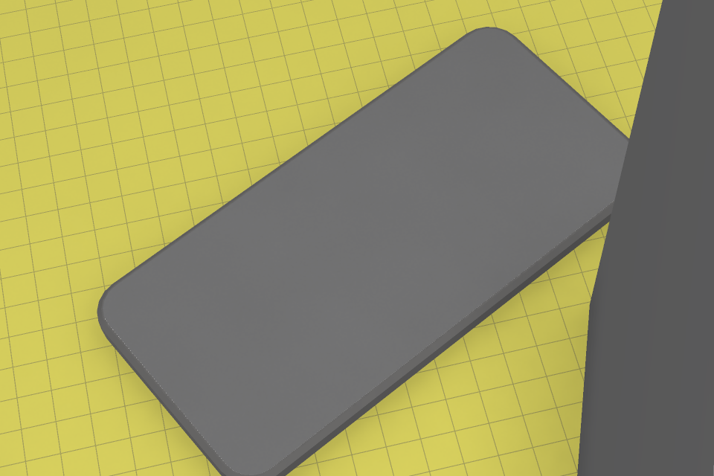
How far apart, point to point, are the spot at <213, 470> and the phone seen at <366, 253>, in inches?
about 3.0 inches
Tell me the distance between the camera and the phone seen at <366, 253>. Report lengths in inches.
about 17.4 inches
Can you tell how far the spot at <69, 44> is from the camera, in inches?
about 19.4 inches
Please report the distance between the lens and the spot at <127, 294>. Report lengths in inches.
about 17.2 inches
